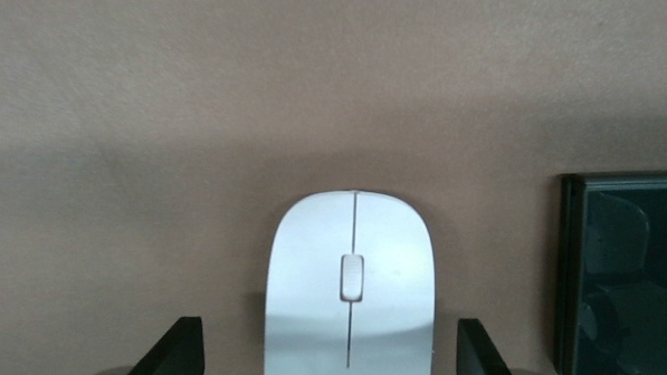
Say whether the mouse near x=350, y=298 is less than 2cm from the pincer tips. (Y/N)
N
